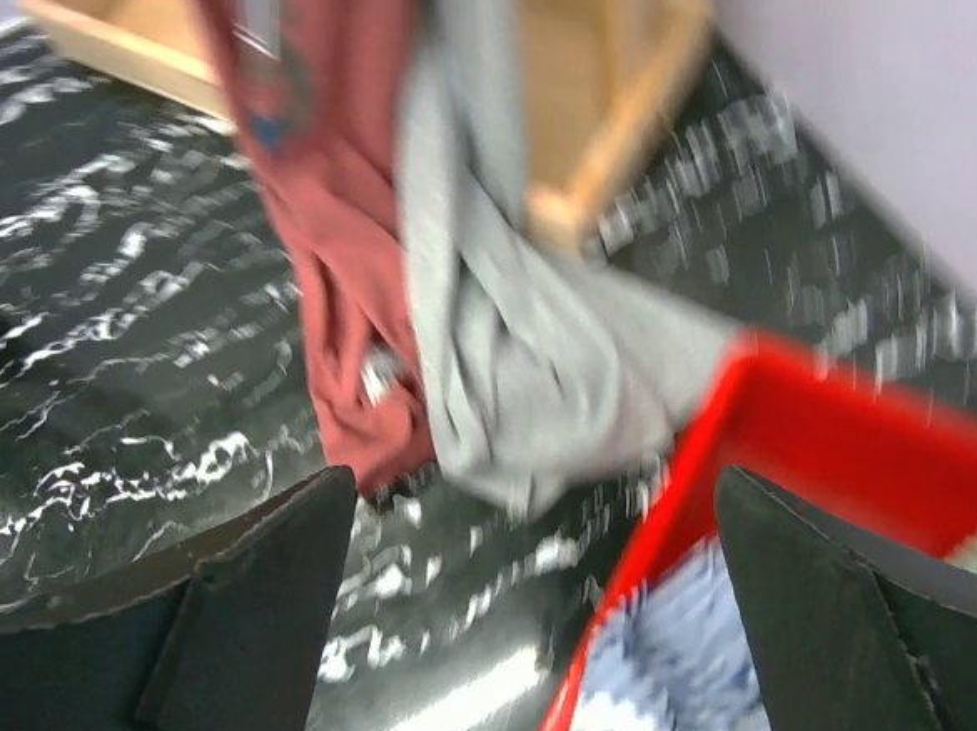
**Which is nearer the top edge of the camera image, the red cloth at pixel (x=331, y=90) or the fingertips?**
The red cloth at pixel (x=331, y=90).

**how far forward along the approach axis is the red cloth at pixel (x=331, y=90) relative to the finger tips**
0.308 meters.

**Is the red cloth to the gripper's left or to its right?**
Left.

